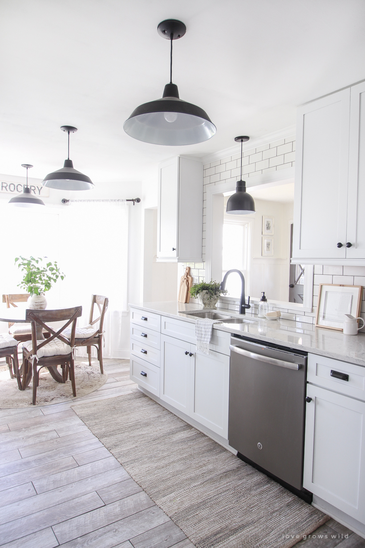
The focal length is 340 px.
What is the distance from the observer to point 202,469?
231cm

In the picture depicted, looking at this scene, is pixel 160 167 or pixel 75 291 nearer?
pixel 160 167

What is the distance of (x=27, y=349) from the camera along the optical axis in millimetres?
3471

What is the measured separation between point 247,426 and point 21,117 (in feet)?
9.93

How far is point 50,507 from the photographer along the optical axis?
1.93 m

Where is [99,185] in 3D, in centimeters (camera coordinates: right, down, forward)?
(-128, -137, 523)

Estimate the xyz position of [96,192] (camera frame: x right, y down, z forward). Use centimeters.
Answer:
(-132, -125, 522)

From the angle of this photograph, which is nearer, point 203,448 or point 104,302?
point 203,448

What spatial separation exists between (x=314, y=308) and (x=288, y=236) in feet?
14.1

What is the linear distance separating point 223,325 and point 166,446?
1.03 meters

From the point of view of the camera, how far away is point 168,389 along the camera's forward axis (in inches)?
124

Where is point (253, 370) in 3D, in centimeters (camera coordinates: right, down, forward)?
(47, 63, 222)

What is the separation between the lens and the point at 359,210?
208cm

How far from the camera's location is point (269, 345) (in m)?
2.17

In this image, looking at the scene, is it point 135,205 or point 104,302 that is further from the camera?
point 135,205

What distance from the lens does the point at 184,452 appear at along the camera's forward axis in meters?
2.52

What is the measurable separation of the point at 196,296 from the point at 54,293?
2.89 m

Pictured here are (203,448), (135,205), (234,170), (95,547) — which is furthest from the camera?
(135,205)

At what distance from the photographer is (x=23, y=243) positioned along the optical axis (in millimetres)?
5066

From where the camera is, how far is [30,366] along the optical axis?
3.74 meters

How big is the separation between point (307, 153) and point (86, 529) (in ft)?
8.68

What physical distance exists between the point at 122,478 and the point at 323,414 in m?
1.33

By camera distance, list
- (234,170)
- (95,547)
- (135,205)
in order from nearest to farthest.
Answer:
1. (95,547)
2. (234,170)
3. (135,205)
